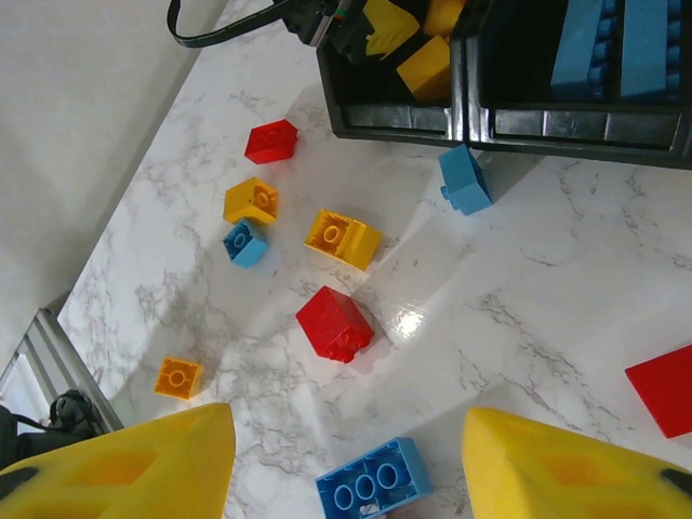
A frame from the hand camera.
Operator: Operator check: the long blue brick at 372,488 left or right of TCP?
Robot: Should be right.
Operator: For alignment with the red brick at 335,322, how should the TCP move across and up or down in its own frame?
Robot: Aligning the claw with the red brick at 335,322 in gripper coordinates takes 0.009 m left and 0.081 m down.
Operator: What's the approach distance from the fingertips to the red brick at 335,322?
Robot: It's 0.168 m.
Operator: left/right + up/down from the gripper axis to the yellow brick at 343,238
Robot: In the end effector's frame, pointing the fingers straight at the yellow brick at 343,238 calls for a shift of 0.005 m left and 0.041 m down.
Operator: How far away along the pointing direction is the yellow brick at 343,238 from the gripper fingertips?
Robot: 0.218 m forward.
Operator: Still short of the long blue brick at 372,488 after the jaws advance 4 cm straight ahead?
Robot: Yes.
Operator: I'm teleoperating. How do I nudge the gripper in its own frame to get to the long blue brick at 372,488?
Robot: It's 0.014 m right, 0.150 m down and 0.099 m forward.
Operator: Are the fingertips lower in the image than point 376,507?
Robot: No.
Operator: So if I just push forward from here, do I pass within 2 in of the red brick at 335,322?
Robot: No.
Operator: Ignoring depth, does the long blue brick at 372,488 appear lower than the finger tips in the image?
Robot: Yes.
